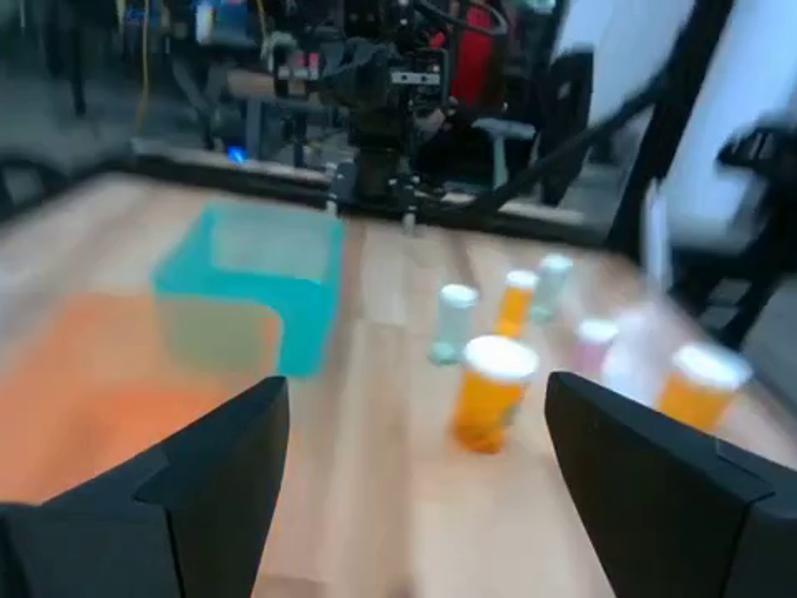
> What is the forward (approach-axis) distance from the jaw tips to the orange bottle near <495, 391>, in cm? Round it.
20 cm
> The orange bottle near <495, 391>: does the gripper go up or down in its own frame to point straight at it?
down
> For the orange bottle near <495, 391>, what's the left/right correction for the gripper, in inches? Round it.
right by 3 in
